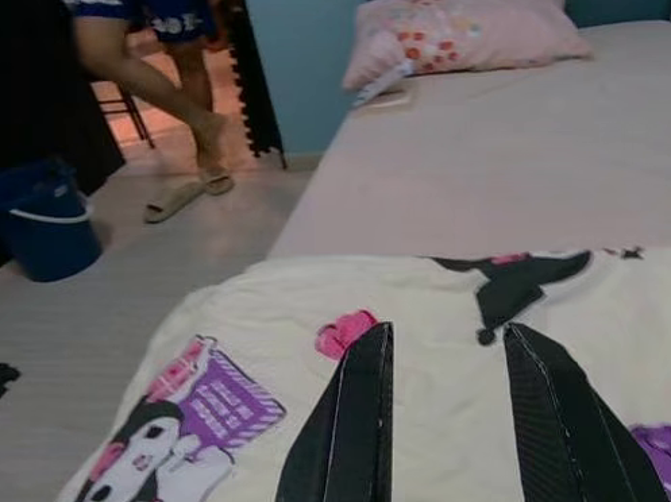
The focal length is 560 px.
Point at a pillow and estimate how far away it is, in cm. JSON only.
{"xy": [481, 26], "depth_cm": 141.1}
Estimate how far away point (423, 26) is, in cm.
143.7
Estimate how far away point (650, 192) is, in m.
0.835
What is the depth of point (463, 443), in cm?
45.8
